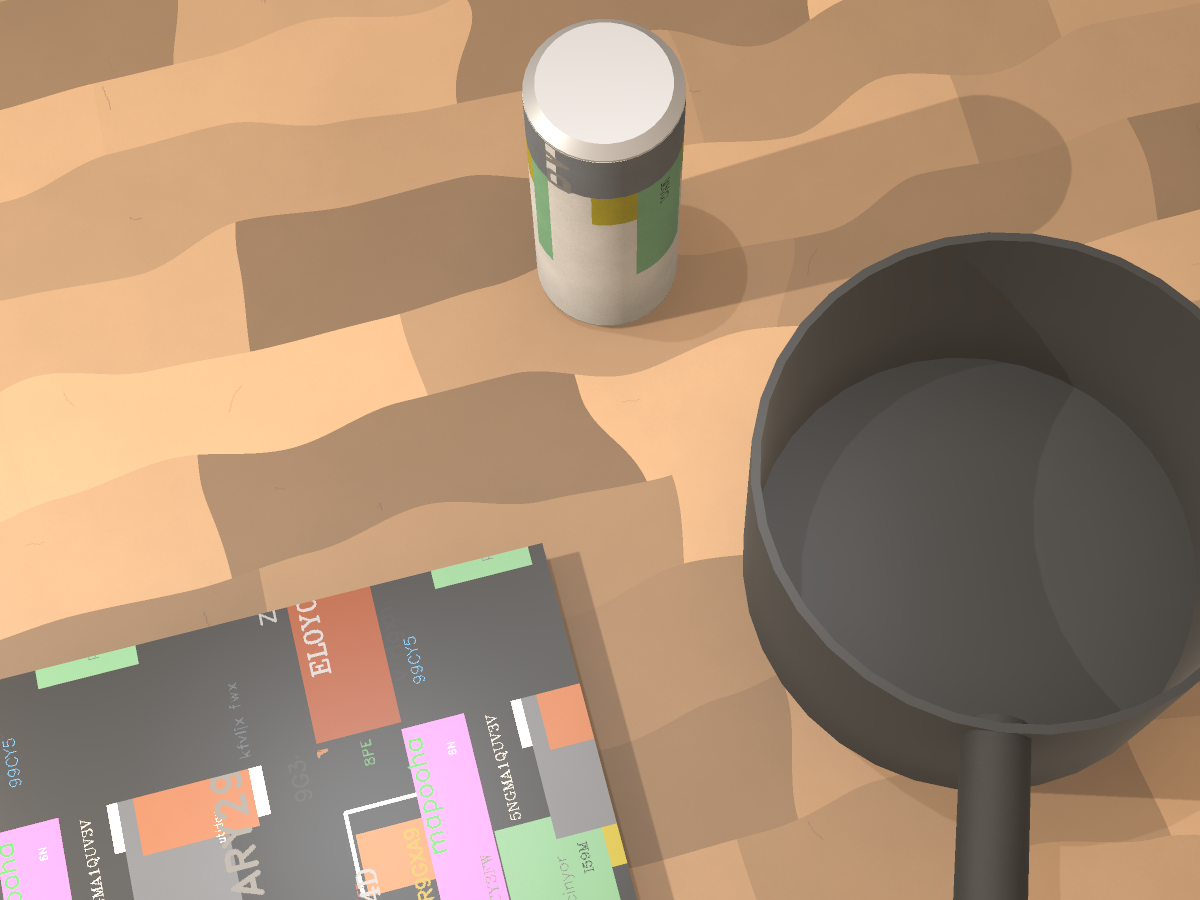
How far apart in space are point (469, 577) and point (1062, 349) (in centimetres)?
22.9

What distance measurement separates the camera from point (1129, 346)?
2.345 feet

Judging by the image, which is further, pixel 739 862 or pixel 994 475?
pixel 994 475

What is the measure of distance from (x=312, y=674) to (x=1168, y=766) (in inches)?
11.77

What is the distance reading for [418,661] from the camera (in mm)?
715

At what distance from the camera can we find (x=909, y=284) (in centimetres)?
70.0

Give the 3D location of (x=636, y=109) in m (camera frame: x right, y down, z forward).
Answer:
(0.012, -0.109, 0.656)

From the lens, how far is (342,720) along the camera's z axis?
708mm

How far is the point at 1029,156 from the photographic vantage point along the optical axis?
31.51 inches

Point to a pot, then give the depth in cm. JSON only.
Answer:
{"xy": [982, 521], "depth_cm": 74.2}

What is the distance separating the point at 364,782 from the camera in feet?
2.296

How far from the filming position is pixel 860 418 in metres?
0.757

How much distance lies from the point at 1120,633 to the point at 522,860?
0.225 meters

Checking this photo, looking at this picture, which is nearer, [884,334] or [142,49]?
[884,334]

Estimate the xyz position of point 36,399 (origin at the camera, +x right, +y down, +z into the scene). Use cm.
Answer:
(-21.1, -1.9, 76.8)

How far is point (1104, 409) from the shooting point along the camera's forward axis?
2.485 feet

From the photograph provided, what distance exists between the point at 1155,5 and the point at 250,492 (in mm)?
407

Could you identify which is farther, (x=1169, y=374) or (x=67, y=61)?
(x=67, y=61)
